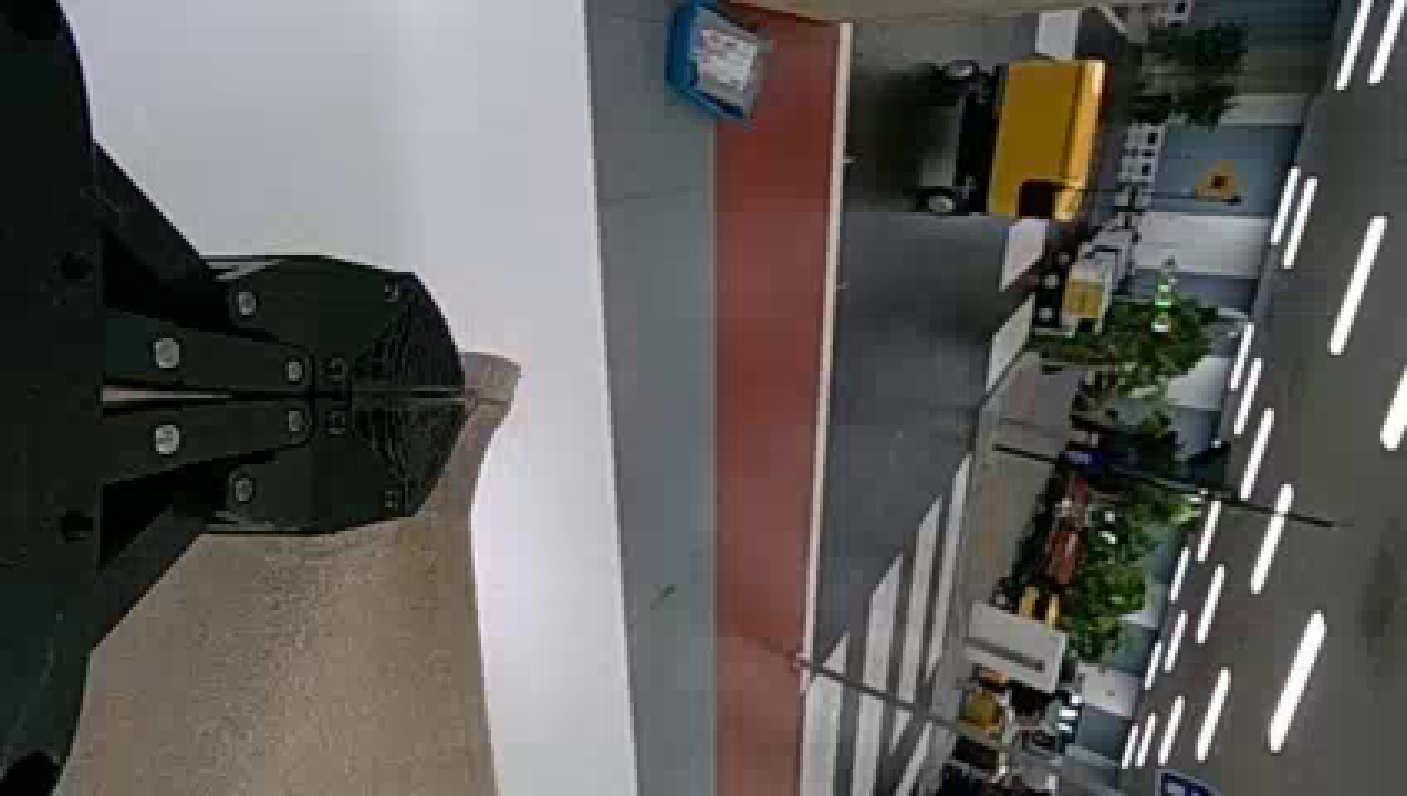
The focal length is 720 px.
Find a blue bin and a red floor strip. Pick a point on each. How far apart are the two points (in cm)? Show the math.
Blue bin: pixel (685, 58), depth ≈ 177.2 cm
Red floor strip: pixel (768, 349), depth ≈ 268.1 cm
Offset across the image ≈ 72.6 cm
Depth offset = 268.1 - 177.2 = 90.9 cm
Total distance = √(offset across the image² + depth offset²) = √(72.6² + 90.9²) = 116.3 cm
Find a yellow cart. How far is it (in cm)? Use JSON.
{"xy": [1046, 137], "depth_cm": 334.0}
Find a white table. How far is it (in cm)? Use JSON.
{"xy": [350, 150], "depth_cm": 36.3}
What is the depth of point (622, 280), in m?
1.88
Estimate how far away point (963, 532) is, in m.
6.69
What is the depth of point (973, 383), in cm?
588.7
